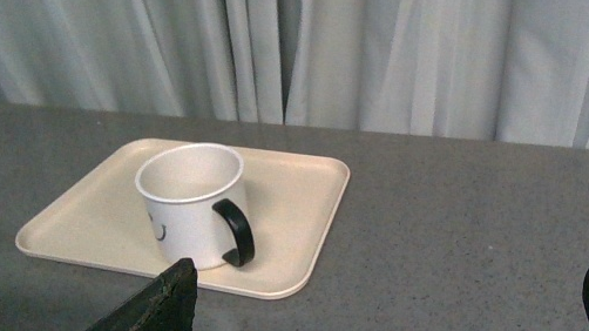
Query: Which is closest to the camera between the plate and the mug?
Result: the mug
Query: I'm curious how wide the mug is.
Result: approximately 81 mm
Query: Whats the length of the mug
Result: approximately 120 mm
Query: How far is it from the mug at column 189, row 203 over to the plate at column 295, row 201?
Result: approximately 158 mm
